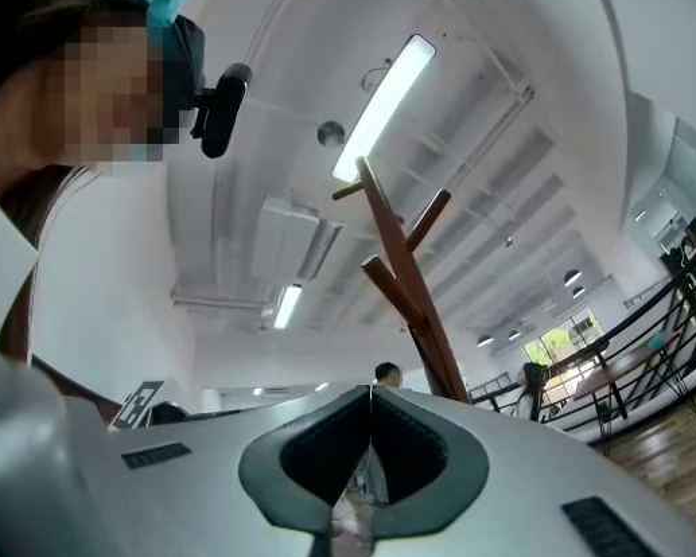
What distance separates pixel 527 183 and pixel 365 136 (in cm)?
282.6

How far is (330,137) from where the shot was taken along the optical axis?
1.260 metres

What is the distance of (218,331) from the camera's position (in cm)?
364.2

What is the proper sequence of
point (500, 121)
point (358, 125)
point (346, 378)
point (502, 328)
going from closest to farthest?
point (358, 125)
point (500, 121)
point (346, 378)
point (502, 328)

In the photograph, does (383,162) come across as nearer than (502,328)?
Yes

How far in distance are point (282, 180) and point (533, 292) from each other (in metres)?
6.761

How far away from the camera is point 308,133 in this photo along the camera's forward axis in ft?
5.200

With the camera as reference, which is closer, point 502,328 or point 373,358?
point 373,358

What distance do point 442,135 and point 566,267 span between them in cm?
527.2

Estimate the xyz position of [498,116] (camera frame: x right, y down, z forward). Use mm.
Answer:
(1585, -1836, 1523)

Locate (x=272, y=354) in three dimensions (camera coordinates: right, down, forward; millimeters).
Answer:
(-1513, 1482, 3830)

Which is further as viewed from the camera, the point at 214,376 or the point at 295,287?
the point at 214,376

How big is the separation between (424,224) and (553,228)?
5131 mm

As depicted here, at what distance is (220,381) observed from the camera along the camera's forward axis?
10.499 feet

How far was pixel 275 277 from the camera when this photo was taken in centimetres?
216.2

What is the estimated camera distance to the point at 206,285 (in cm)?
256.0

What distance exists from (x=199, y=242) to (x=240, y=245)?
0.460m

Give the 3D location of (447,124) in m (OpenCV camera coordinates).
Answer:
(0.981, -1.631, 1.670)

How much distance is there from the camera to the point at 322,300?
381.4cm

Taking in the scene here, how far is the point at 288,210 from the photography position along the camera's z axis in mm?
1658

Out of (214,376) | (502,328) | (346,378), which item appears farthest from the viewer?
(502,328)

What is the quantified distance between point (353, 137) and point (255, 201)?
1210mm

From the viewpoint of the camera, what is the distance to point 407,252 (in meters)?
0.234
